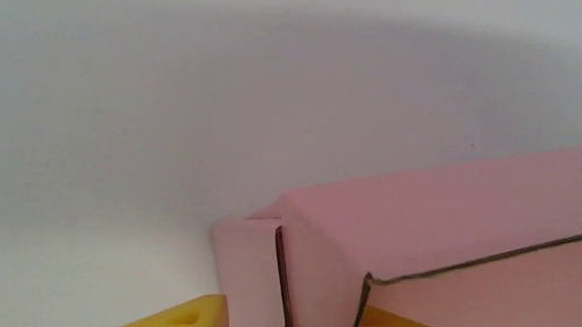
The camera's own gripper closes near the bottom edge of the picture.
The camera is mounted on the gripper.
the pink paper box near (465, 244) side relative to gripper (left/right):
right
